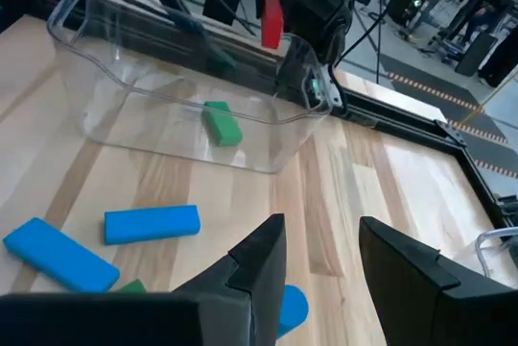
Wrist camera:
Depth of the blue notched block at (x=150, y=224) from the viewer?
about 26.3 cm
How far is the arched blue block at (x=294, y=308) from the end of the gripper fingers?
about 13.4 cm
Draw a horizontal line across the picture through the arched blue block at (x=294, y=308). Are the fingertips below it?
no
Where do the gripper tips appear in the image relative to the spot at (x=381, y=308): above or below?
above
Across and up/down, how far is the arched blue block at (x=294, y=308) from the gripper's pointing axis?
left by 1.4 cm and down by 11.0 cm
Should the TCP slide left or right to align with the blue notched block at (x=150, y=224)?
left
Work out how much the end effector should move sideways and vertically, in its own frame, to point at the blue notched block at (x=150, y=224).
left by 13.8 cm and down by 7.6 cm
